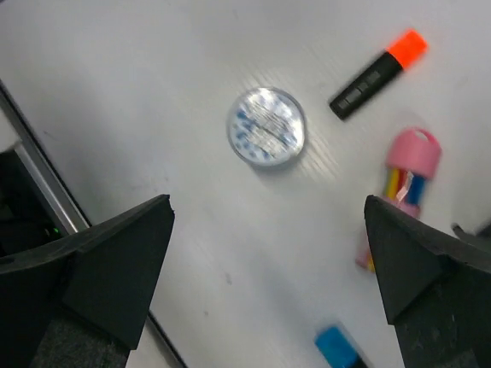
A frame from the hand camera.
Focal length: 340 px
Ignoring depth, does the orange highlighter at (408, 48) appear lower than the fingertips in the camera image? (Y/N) N
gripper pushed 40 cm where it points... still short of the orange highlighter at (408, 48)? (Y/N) N
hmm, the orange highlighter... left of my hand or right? Right
